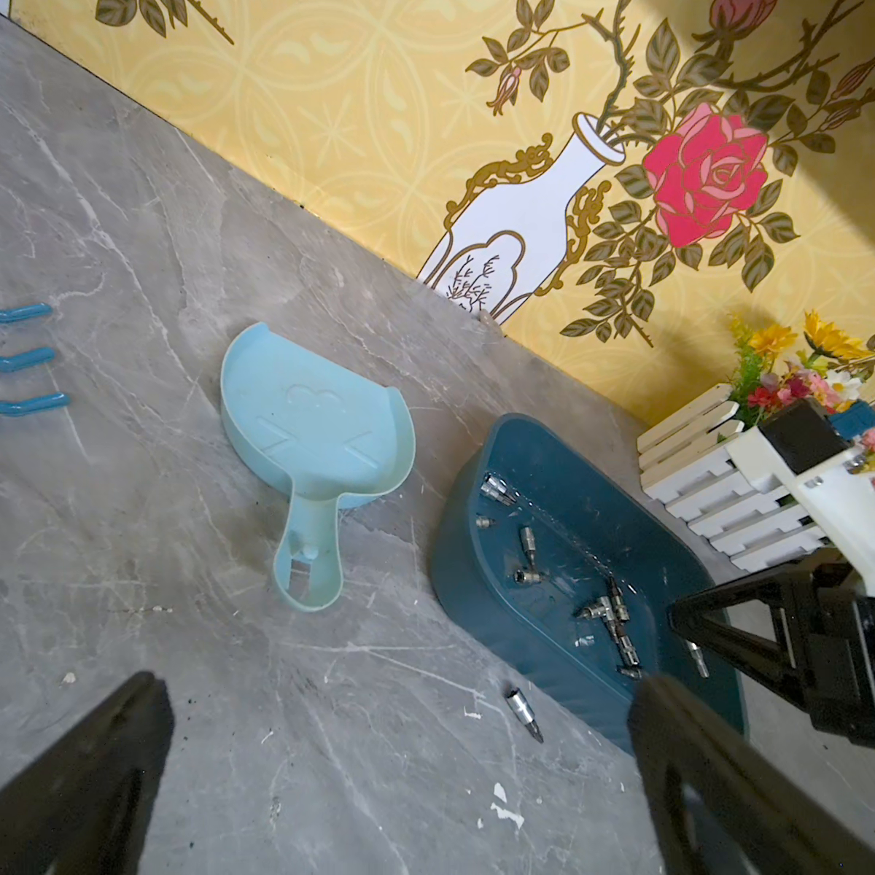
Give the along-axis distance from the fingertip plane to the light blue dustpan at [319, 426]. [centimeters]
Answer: Roughly 25.6 cm.
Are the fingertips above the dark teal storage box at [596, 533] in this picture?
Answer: No.
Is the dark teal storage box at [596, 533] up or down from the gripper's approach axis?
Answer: Move the gripper down.
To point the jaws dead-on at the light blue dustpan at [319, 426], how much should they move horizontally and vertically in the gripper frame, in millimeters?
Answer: It's 54 mm to the left and 75 mm down in the gripper's frame.
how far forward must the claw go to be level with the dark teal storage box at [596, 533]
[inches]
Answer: Around 10.9 in to go.
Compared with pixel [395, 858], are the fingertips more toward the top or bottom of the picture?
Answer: The fingertips are closer to the top edge than pixel [395, 858].
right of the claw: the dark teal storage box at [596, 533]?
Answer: Yes
